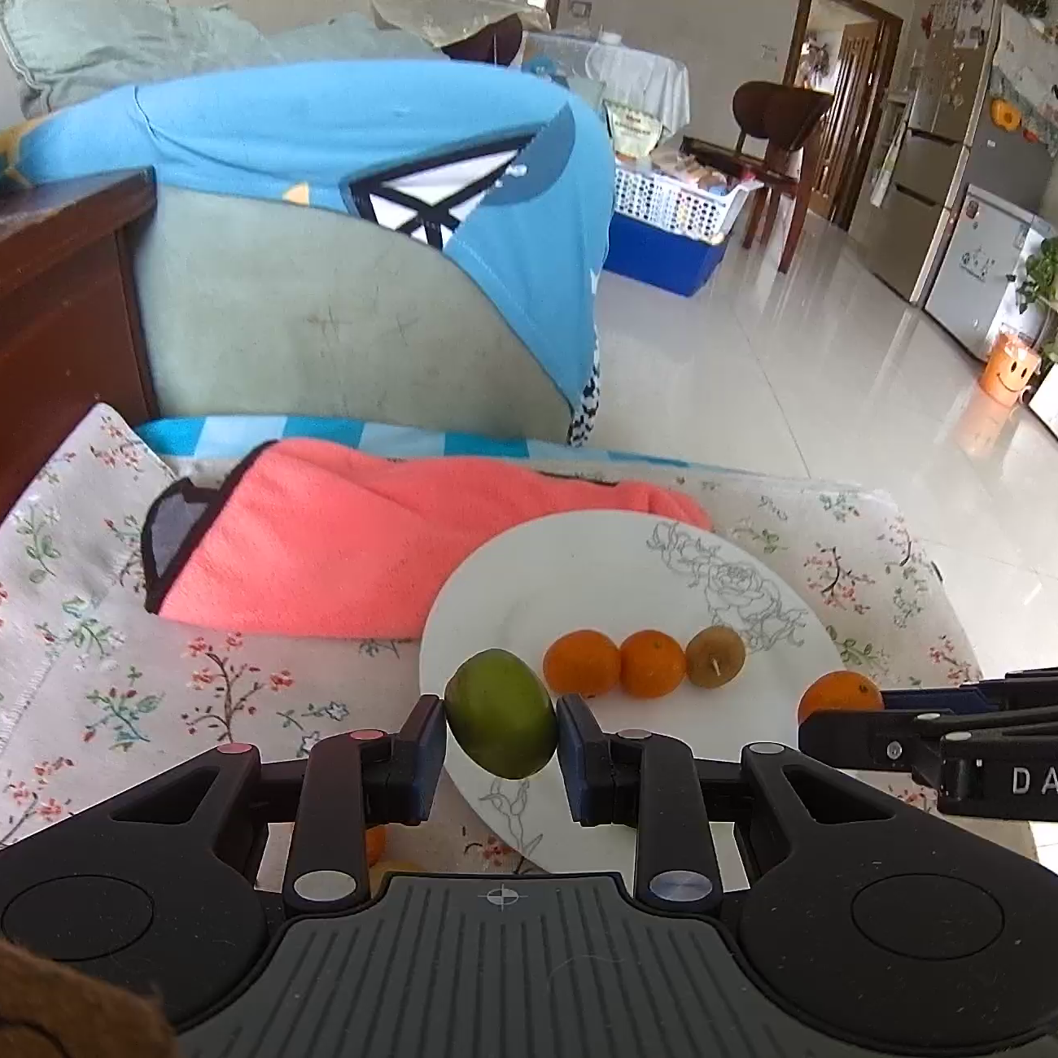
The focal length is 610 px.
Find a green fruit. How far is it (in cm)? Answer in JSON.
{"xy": [500, 713], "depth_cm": 14.3}
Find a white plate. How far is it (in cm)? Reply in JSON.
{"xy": [586, 570], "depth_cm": 30.5}
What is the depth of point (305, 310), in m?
0.358
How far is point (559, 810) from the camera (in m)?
0.212
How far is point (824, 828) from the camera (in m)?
0.066
